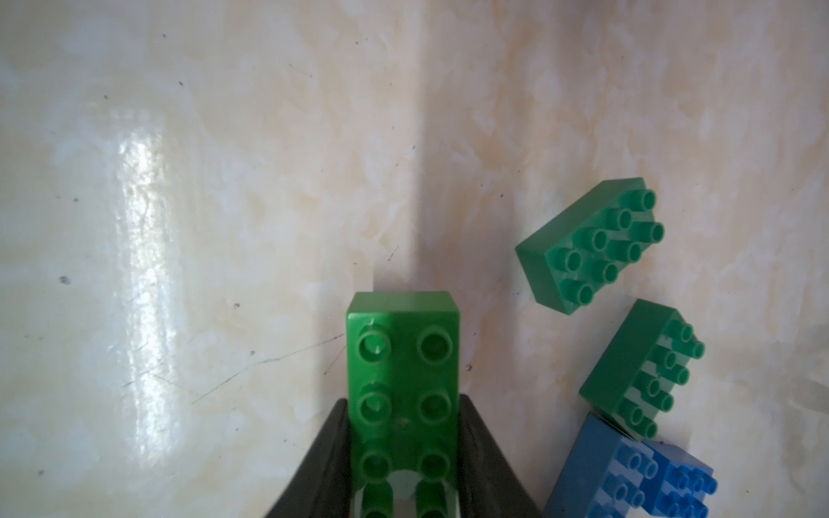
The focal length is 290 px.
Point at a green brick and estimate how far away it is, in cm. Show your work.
Position in the image: (577, 252)
Edges: (532, 290), (655, 196)
Apparent size = √((655 − 532)² + (290 − 196)²) = 155 px
Real size ≈ 6.9 cm
Distance = focal length × real size ÷ apparent size = 290 × 6.9 ÷ 155 = 12.9 cm
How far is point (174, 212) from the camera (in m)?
0.095
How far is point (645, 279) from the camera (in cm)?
17.4
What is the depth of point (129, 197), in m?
0.091
